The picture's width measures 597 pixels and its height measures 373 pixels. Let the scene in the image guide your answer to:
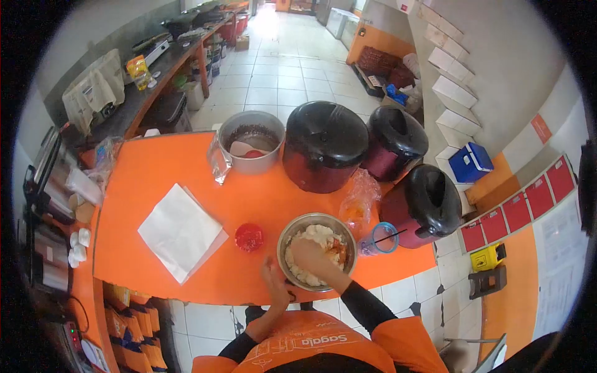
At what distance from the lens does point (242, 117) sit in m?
0.682

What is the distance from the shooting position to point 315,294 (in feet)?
2.219

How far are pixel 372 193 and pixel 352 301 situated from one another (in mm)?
437

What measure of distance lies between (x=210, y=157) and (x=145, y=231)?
1.236 feet

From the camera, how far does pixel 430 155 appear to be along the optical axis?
5.886 ft

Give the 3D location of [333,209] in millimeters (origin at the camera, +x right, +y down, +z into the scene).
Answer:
(112, 79, 689)

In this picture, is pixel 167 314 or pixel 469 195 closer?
pixel 167 314

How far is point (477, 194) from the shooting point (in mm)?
1589

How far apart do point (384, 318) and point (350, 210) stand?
40.4 cm

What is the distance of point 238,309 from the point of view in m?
1.088

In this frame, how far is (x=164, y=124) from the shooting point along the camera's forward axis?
4.051ft

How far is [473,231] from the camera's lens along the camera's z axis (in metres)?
1.665

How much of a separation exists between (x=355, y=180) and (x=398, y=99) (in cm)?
272.9

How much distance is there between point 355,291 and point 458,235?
228.5cm

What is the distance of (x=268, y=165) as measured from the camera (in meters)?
0.707

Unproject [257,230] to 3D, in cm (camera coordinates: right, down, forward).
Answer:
(-13.9, 13.4, 57.4)

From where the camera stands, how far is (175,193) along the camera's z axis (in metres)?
0.575

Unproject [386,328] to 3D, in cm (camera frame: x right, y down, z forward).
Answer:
(16.1, 27.0, 26.4)

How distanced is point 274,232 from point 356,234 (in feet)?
1.035
